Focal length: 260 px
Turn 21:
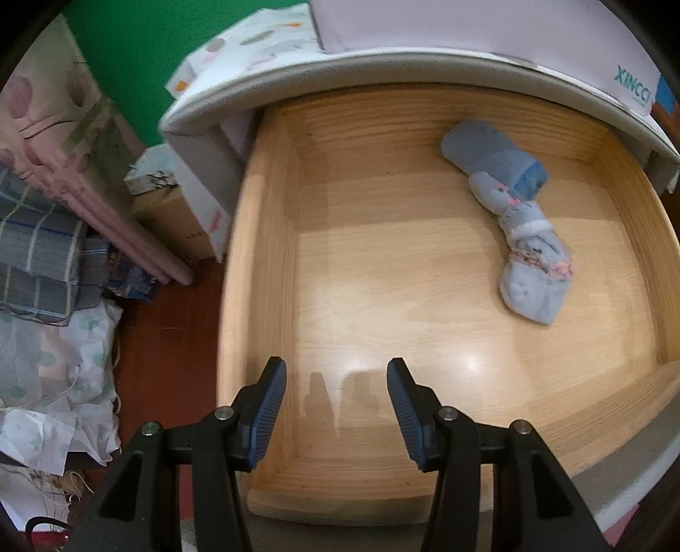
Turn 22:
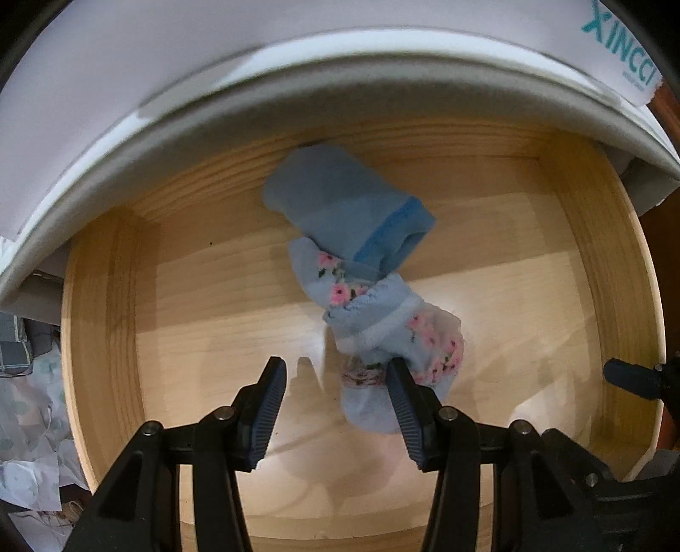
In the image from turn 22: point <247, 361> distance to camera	5.9 in
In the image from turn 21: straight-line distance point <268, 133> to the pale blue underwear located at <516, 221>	7.3 in
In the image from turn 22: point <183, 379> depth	5.9 in
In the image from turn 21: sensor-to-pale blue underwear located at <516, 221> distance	5.6 in
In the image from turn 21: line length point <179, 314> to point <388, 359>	23.0 in
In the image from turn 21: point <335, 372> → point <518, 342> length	5.0 in
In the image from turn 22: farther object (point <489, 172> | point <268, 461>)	Point <489, 172>
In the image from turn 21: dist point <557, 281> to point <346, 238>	6.2 in
